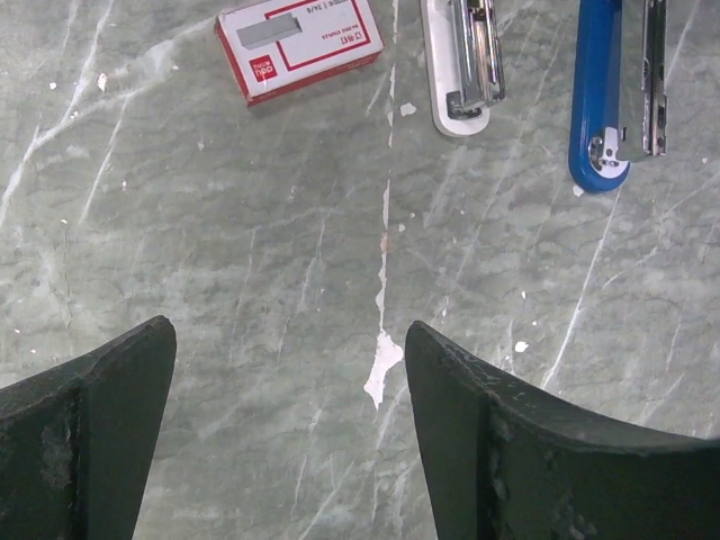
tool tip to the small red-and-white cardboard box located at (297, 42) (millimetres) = 137
